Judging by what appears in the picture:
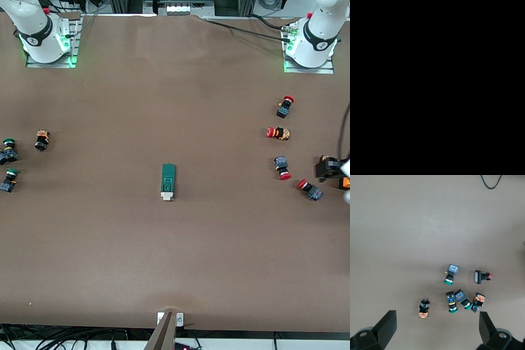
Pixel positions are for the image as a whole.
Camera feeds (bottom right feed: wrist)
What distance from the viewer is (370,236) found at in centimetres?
55.5

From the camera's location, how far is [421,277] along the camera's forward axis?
1.869 feet

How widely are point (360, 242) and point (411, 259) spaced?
20.0 cm

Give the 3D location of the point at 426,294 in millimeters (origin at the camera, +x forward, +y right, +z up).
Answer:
(578, -46, -131)

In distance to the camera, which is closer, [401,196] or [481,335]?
[481,335]

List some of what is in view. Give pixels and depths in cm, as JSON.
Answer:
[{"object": "green-capped buttons", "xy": [458, 299], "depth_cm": 54.8}]

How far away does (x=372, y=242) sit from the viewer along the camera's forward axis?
558mm

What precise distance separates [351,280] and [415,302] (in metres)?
0.27

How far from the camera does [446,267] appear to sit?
1.840 ft

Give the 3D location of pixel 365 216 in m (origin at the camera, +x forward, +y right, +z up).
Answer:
(0.545, -0.266, 0.174)

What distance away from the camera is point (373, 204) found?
1.768 ft

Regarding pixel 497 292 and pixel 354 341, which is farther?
pixel 497 292

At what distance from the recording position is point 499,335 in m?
0.10

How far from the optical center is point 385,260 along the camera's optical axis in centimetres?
56.5

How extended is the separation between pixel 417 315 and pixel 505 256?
43.2cm

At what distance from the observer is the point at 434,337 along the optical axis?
23.75 inches

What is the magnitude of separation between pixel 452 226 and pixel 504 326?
48.0cm

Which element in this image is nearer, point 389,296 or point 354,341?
point 354,341
